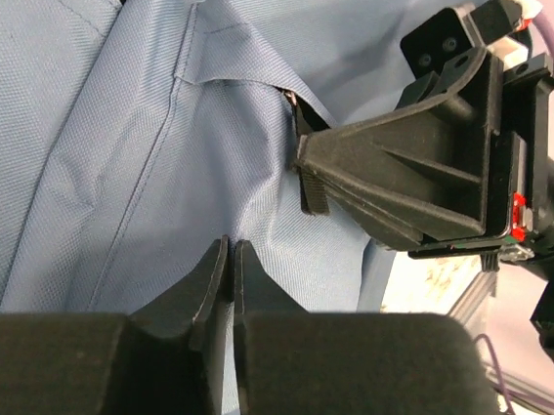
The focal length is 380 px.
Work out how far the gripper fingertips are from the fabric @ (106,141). Something like 6.4 cm.
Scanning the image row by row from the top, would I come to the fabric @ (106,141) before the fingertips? Yes.
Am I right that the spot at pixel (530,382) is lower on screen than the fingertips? Yes.
